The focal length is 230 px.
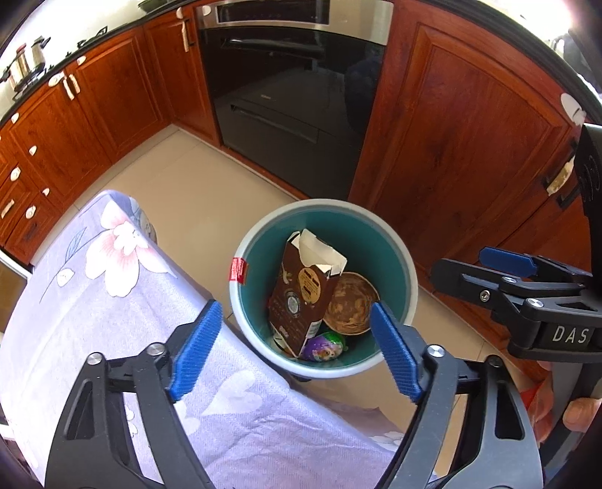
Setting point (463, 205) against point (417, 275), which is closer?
point (463, 205)

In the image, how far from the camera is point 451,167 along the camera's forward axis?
1.105 feet

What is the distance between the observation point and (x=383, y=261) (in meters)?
0.33

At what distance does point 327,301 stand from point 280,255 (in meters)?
0.12

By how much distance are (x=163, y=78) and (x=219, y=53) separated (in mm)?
545

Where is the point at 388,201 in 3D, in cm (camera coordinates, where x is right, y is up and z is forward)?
(22.6, 10.3, 51.8)

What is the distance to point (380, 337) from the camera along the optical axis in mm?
95

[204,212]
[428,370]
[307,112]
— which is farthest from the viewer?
[204,212]

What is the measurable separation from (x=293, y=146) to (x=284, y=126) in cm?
6.7

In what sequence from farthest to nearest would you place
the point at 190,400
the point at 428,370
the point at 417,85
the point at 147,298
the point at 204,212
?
the point at 204,212, the point at 417,85, the point at 147,298, the point at 190,400, the point at 428,370

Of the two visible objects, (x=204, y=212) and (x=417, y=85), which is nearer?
(x=417, y=85)

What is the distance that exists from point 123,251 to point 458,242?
2.025 feet

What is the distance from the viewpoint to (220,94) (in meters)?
0.64

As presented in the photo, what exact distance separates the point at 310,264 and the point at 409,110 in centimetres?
31.7

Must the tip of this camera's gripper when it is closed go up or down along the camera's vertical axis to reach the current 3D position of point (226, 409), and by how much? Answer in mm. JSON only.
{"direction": "down", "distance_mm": 105}

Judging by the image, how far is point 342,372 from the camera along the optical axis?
0.21m

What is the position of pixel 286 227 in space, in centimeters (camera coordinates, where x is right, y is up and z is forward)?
(-1.0, 2.5, 34.1)

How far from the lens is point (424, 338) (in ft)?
2.05

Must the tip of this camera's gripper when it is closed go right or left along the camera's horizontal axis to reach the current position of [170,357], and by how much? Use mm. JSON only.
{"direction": "left", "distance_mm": 43}

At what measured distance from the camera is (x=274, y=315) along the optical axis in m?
0.41

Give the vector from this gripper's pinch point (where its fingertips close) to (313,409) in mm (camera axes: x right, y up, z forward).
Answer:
(17, -106, 31)

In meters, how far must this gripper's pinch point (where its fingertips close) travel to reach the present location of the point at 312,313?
0.20

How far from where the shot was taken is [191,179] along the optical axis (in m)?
0.94

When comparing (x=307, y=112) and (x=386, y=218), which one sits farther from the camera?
(x=386, y=218)

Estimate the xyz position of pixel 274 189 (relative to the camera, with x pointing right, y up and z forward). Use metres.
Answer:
(-0.077, 0.220, 0.901)

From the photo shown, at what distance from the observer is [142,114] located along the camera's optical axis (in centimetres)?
88.3

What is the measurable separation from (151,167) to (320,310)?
44.98 inches
